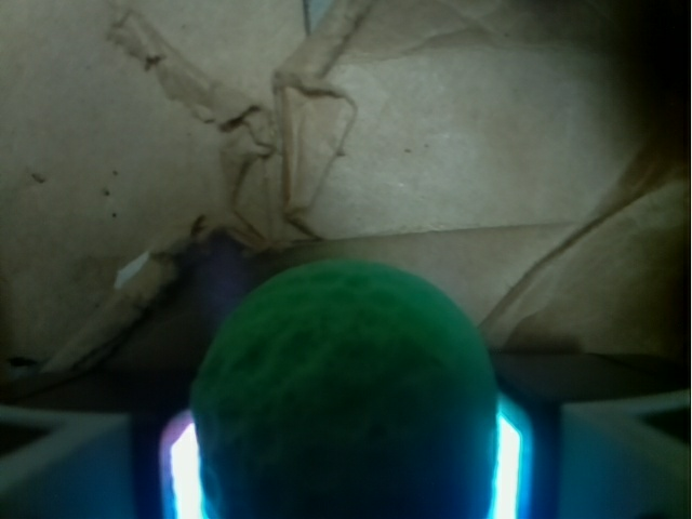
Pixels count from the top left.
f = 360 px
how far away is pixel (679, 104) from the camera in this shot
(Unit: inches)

2.1

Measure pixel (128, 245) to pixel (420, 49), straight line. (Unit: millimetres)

53

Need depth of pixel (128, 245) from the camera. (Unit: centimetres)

5.5

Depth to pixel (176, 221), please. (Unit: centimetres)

5.4

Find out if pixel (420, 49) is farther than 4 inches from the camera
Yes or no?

no

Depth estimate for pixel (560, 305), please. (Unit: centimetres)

6.1

